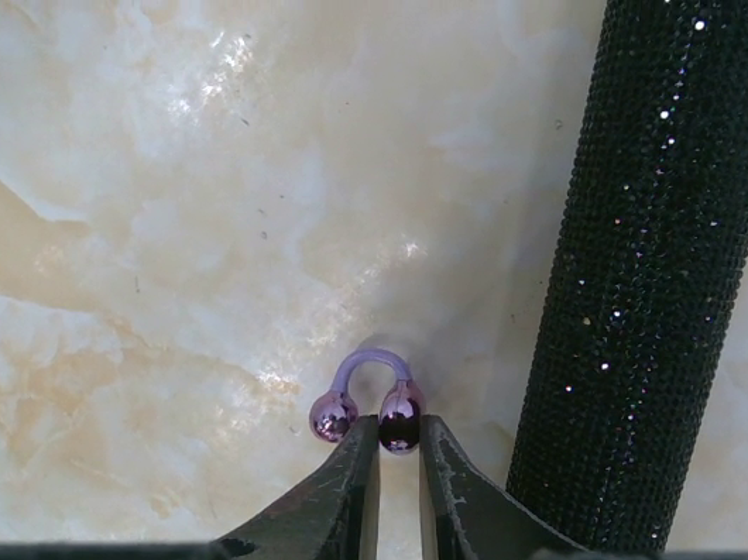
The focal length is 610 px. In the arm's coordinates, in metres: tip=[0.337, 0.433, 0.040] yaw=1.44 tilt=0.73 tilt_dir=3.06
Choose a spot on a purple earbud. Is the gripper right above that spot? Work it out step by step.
Purple earbud: pixel (335, 408)
Where the gripper would land: (400, 423)
Offset right in the image ≈ -0.017 m
Offset up in the image ≈ 0.001 m
Image right, in the arm's axes = (cos(yaw), sin(yaw)) = (cos(1.44), sin(1.44)) = (0.130, 0.991)
Image up, in the arm's axes = (-sin(yaw), cos(yaw)) = (-0.991, 0.130)
Move = offset right × image right + offset up × image up = -0.017 × (0.130, 0.991) + 0.001 × (-0.991, 0.130) = (-0.003, -0.017) m
New position = tip + move = (0.337, 0.433) + (-0.003, -0.017) = (0.334, 0.416) m
Distance to move = √((-0.003)² + (-0.017)²) = 0.017 m
Lined up (within 0.02 m)? 0.017 < 0.02, so yes
